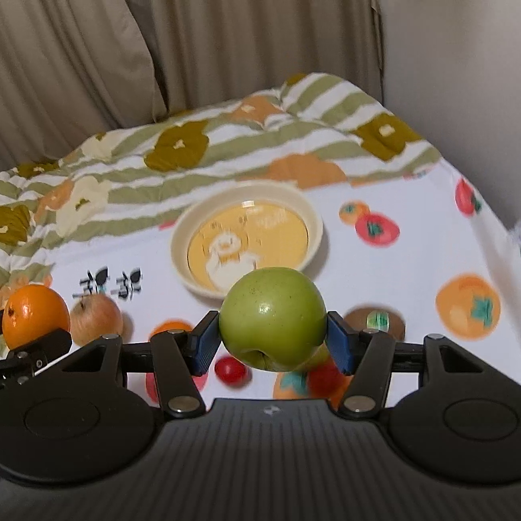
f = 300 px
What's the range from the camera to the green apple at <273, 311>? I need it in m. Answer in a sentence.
Relative to the camera, the green apple at <273, 311> sits at a depth of 0.117 m.

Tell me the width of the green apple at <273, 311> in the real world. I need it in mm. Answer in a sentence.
For the green apple at <273, 311>, the width is 47 mm.

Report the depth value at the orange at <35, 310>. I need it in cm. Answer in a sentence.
From where the picture was taken, the orange at <35, 310> is about 15.0 cm away.

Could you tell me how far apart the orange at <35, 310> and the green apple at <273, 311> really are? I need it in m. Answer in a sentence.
The distance from the orange at <35, 310> to the green apple at <273, 311> is 0.161 m.

